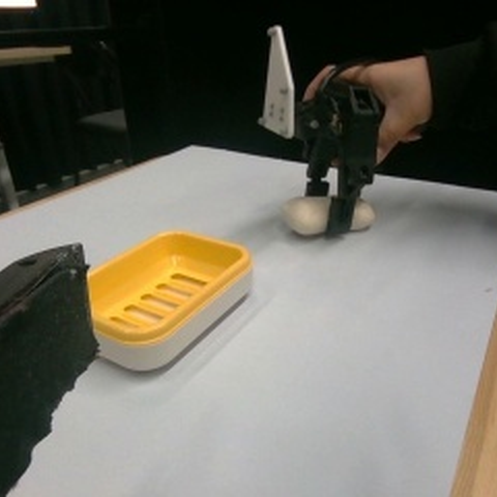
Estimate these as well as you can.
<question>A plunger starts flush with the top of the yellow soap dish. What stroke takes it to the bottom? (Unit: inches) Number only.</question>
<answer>1.0</answer>
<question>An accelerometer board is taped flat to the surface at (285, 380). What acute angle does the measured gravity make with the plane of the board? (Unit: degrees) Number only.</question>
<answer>90</answer>
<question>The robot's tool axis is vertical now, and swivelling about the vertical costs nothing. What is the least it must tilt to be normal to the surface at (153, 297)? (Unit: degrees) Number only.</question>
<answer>1</answer>
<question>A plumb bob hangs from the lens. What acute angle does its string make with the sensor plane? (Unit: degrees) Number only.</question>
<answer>27</answer>
